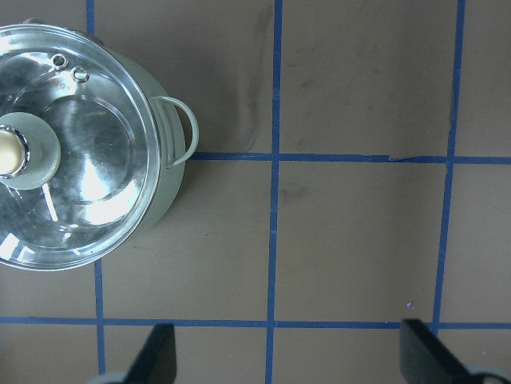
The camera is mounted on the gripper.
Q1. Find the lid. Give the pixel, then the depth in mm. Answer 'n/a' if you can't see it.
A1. (79, 152), 421mm

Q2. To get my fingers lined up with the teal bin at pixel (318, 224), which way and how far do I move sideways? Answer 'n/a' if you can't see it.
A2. n/a

